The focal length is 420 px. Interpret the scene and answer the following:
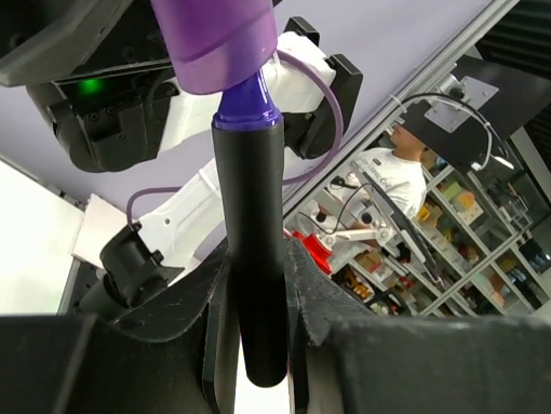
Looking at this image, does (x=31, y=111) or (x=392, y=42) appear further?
(x=392, y=42)

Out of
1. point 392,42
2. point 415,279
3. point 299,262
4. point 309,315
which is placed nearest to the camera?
point 309,315

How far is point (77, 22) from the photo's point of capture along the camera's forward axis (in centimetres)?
9.2

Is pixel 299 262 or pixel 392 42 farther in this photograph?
pixel 392 42

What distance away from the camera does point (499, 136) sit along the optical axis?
0.692 meters

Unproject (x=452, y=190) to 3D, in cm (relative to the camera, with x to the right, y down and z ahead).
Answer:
(179.0, -16.4, 424.9)

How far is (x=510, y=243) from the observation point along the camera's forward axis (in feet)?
15.014

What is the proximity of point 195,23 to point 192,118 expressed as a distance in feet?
0.760

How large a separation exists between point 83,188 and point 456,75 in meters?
0.756

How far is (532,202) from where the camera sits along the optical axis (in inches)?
178.81

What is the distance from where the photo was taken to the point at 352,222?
0.962 meters

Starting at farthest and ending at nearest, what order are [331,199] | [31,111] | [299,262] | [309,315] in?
[331,199]
[31,111]
[299,262]
[309,315]

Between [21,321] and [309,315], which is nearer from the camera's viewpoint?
[21,321]

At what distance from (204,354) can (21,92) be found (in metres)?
0.718

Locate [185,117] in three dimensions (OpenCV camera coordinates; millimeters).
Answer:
(-64, -63, 299)

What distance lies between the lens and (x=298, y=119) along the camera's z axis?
16.57 inches

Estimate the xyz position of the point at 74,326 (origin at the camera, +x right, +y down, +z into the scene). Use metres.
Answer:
(-0.020, 0.012, 0.043)

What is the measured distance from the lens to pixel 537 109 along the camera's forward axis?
0.683 m

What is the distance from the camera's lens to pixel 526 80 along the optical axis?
28.79 inches

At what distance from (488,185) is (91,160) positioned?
4660 mm

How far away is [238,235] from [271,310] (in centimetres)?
2.5

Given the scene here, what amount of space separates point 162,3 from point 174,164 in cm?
72.4

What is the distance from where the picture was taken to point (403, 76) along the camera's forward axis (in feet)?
2.560
